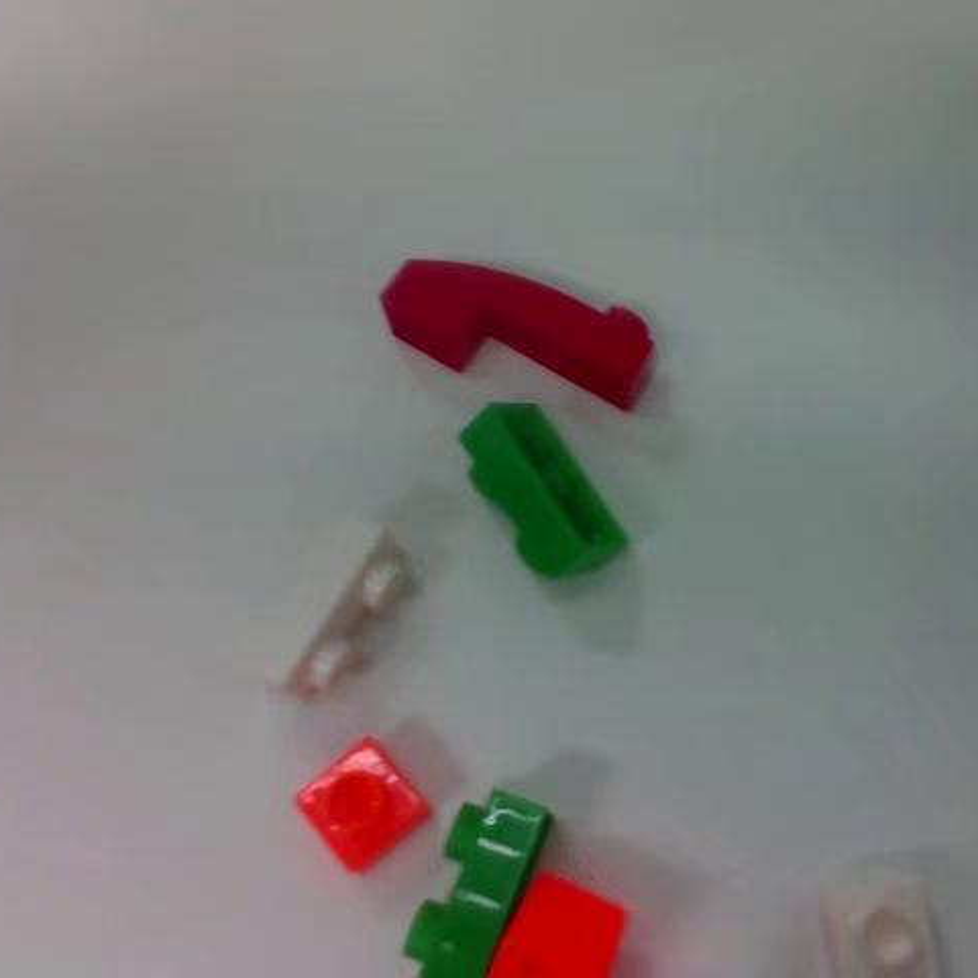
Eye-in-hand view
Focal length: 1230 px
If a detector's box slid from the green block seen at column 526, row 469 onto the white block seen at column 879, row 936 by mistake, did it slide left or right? right
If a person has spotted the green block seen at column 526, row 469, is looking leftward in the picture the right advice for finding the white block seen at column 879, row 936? no
